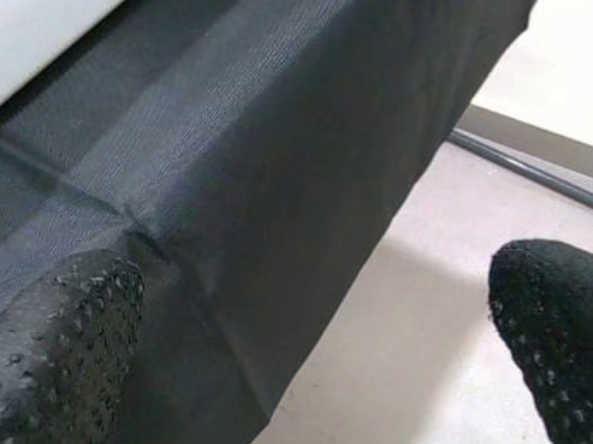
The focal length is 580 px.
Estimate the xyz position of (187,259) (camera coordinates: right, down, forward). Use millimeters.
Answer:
(-30, 10, 158)

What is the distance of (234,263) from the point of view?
0.574ft

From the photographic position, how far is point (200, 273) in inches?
6.40

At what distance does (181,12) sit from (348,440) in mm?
693

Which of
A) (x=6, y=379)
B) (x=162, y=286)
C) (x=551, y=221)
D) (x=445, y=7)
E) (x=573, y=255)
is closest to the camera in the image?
(x=6, y=379)

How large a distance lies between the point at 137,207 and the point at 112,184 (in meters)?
0.012

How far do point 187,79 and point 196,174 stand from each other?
0.127 feet

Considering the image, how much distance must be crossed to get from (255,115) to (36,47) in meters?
0.071

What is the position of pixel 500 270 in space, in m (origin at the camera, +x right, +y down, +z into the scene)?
(0.034, 0.008, 0.097)

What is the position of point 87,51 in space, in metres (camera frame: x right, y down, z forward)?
(-0.071, -0.057, 0.191)

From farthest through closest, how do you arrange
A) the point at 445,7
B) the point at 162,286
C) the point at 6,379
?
the point at 445,7 > the point at 162,286 > the point at 6,379

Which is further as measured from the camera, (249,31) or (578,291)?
(249,31)

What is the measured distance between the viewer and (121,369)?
86 millimetres

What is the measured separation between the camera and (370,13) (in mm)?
211

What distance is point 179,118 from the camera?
0.172 m

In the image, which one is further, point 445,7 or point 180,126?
point 445,7

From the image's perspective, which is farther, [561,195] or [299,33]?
[561,195]

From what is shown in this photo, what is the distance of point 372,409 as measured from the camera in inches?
31.39

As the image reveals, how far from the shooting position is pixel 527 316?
0.090 m

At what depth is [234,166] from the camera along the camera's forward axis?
170mm

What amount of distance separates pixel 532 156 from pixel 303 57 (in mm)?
922

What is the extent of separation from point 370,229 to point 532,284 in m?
0.176

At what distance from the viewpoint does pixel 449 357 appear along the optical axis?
2.708ft
